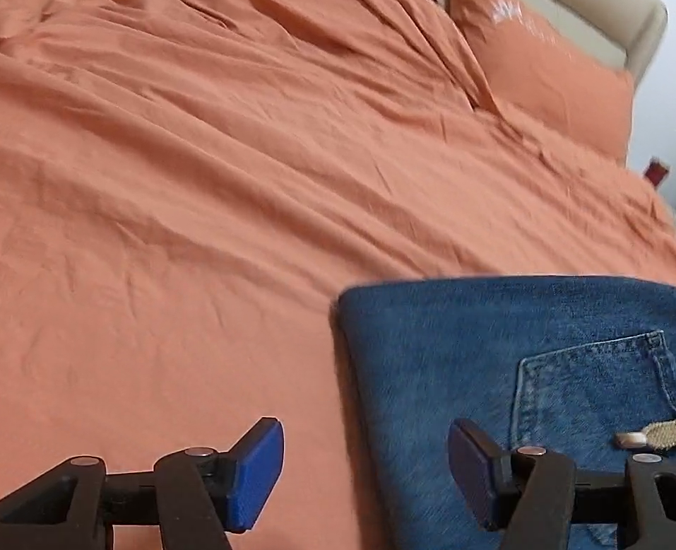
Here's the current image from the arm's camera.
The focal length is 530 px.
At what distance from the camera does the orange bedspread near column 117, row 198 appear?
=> 0.289 m
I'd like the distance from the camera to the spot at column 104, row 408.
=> 0.200 m
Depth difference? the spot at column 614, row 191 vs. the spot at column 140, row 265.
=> 0.787 m
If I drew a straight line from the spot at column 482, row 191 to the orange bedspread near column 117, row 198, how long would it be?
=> 0.434 m
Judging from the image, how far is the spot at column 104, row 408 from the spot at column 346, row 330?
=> 0.144 m
